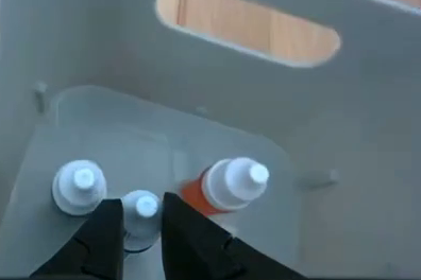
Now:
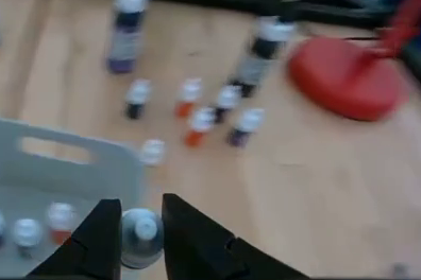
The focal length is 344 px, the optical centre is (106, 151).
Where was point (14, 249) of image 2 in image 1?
hidden
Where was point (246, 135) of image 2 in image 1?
out of view
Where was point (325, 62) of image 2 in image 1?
out of view
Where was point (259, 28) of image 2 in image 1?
out of view
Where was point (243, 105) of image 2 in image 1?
out of view
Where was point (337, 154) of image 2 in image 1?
out of view
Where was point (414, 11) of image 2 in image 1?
out of view
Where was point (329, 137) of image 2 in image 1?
out of view
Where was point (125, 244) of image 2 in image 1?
on the gripper
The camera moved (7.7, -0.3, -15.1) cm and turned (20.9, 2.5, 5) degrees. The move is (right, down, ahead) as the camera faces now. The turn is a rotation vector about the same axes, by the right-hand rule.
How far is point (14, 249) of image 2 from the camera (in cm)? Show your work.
In image 1: hidden, so can't triangulate
Depth by eye ≈ 26.7 cm
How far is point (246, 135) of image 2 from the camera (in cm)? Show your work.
In image 1: out of view, so can't triangulate
Depth by eye ≈ 35.6 cm
